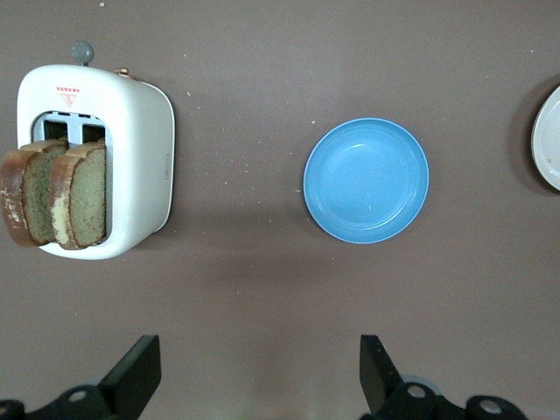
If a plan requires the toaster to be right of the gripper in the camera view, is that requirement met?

no

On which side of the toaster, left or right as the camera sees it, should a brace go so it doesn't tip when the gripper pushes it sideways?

left

